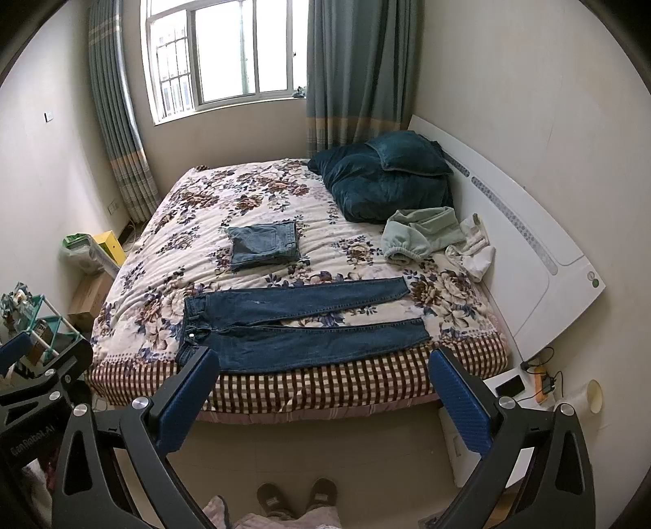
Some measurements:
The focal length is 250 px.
- camera range to pixel x=146, y=99 (m): 1.191
- distance between pixel x=366, y=478 and pixel x=135, y=211 (m): 2.506
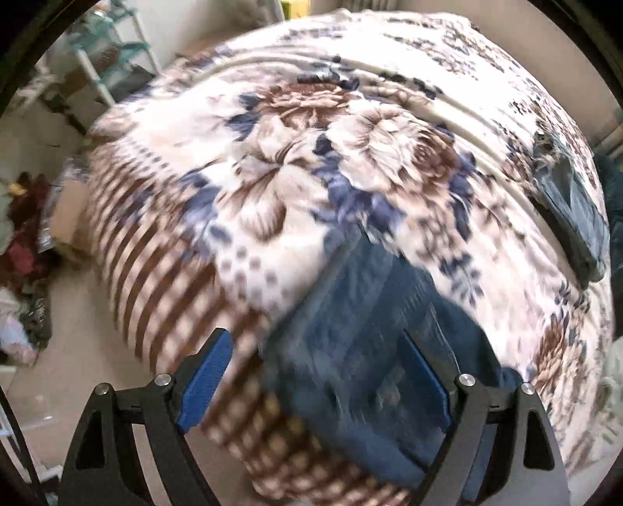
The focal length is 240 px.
- camera range to pixel x=344, y=277 (m): 0.184
- distance between pixel x=143, y=282 and pixel x=153, y=396 (m): 0.176
